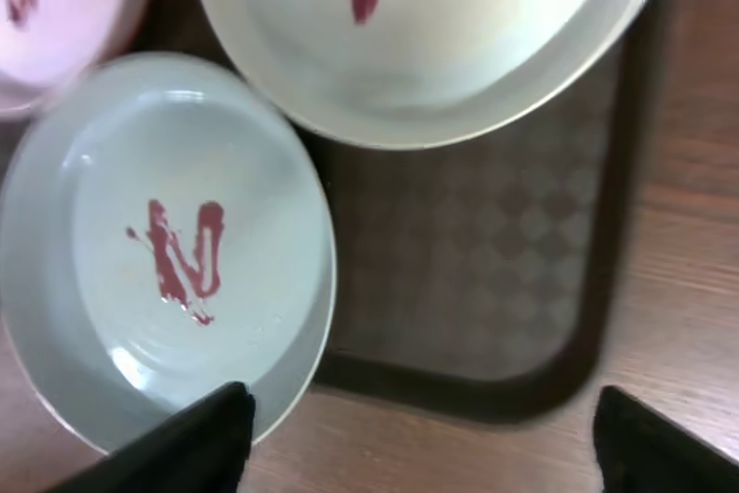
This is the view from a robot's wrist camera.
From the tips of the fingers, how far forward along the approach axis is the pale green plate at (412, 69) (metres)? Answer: 0.128 metres
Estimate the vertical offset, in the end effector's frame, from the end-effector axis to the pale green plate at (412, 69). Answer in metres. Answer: 0.061 metres up
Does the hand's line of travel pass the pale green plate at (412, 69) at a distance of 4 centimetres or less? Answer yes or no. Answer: No
